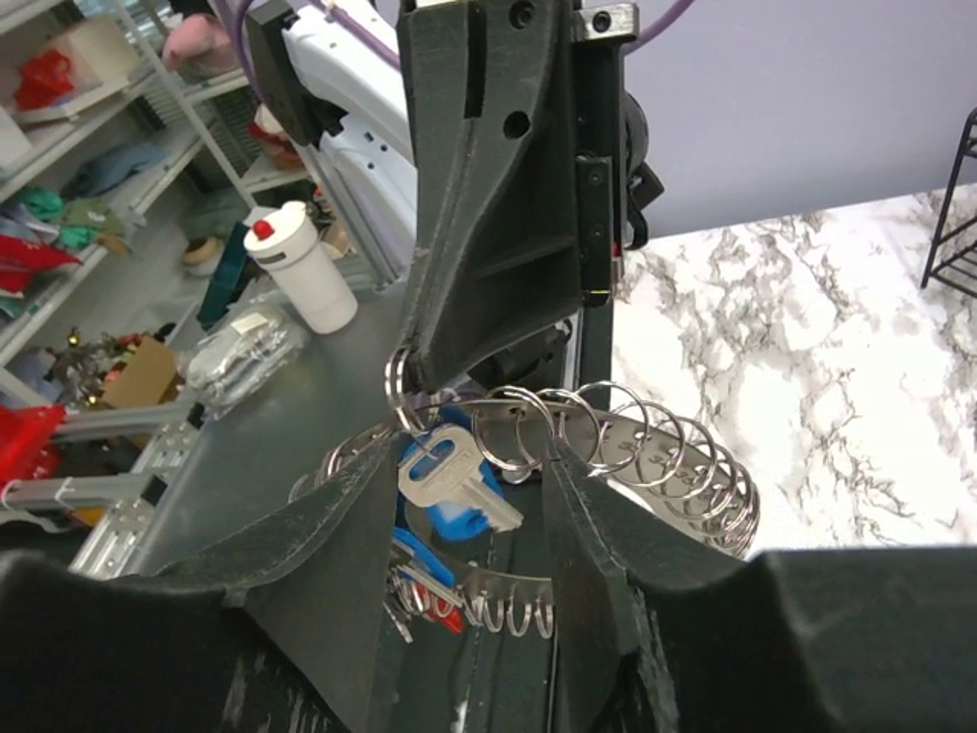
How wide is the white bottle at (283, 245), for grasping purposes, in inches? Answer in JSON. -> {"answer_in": 3.0}
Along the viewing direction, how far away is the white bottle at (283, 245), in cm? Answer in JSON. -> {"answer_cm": 73.6}
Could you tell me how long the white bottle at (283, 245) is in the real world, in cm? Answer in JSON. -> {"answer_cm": 17.3}
